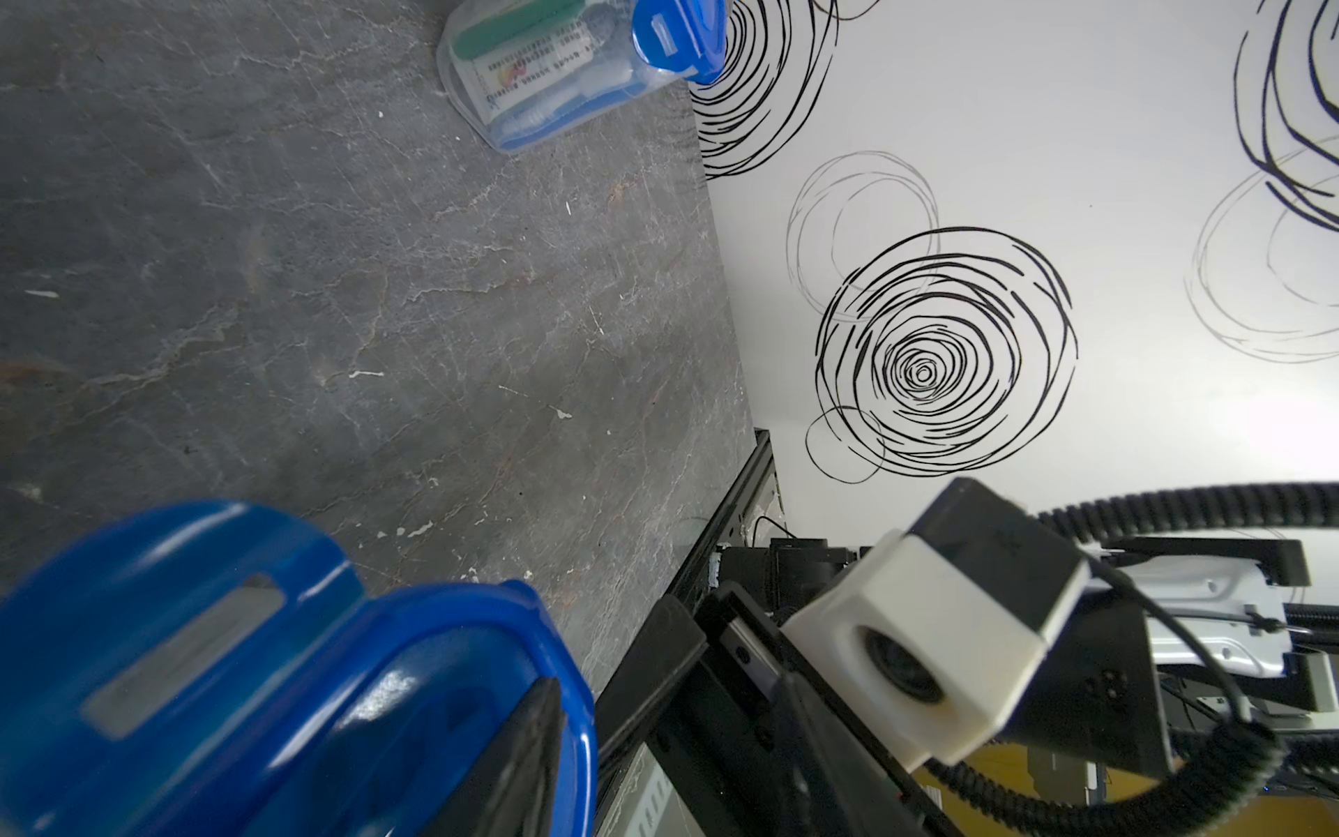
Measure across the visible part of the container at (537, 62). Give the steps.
Physical size ≈ 15.6 cm
Edges: (441, 76), (718, 76)
Size in pixels = 718 − 441 = 277 px
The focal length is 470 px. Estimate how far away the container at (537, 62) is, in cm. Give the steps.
Distance from the camera = focal length × physical size / size in pixels = 470 × 15.6 / 277 = 26.5 cm
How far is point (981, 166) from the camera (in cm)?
55.5
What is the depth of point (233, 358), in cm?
17.2
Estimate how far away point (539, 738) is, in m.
0.077
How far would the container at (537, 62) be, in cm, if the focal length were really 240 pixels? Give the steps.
Distance from the camera = focal length × physical size / size in pixels = 240 × 15.6 / 277 = 13.5 cm
